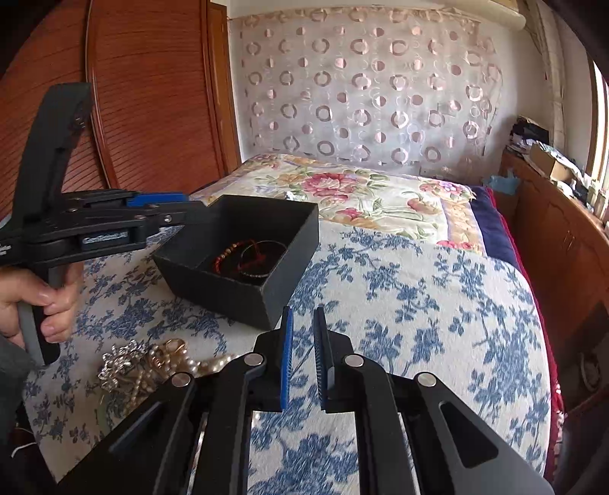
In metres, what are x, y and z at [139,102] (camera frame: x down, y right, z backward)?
(-0.650, -0.693, -0.639)

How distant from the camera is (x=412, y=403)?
2.31 inches

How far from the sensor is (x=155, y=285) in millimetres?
241

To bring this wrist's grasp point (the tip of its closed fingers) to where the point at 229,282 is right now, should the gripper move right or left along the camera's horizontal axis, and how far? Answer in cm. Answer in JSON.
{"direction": "left", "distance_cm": 5.4}

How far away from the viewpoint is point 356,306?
207mm

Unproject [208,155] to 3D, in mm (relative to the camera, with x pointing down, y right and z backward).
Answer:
(-576, -542, -1163)

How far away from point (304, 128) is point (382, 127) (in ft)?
2.256

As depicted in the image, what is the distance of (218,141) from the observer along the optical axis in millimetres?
1205

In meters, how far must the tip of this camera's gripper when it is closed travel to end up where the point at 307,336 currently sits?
0.065

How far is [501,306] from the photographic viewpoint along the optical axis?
18.1 centimetres

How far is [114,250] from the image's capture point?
0.097m

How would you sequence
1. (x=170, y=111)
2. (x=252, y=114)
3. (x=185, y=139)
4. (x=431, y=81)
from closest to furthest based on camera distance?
(x=170, y=111), (x=185, y=139), (x=431, y=81), (x=252, y=114)

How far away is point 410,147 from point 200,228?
194.3cm

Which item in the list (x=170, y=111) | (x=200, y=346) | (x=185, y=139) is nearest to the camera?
(x=200, y=346)

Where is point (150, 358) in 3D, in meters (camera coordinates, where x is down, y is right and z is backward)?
(0.091, -0.137, -0.163)

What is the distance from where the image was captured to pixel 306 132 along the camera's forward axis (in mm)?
1892

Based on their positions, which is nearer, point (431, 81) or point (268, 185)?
point (268, 185)

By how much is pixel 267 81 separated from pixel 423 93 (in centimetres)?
133.5

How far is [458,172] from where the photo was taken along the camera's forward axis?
156.9 centimetres

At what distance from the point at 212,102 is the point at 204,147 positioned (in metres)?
0.278

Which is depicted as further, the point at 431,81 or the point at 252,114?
the point at 252,114

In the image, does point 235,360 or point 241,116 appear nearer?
point 235,360

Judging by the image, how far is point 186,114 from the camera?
92.0 cm

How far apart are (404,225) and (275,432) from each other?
2.694 feet

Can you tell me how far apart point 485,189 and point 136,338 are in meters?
1.530

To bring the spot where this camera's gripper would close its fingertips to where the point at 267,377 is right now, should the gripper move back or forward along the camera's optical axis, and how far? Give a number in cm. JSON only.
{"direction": "back", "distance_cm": 5.7}

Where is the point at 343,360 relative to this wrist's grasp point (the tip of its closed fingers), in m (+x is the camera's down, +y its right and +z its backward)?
(0.000, 0.013, 0.053)
